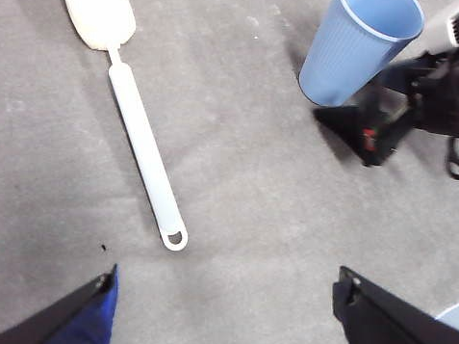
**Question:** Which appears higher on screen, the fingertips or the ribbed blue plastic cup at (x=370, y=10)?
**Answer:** The ribbed blue plastic cup at (x=370, y=10)

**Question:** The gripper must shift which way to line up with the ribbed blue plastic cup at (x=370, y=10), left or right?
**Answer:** Right

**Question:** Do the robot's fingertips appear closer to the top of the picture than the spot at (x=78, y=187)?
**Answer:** No

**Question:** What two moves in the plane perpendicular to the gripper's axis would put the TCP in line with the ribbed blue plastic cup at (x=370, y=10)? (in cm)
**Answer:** Right: 12.7 cm / up: 8.8 cm

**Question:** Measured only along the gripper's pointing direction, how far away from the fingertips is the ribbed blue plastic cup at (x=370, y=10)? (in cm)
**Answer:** 30.6 cm

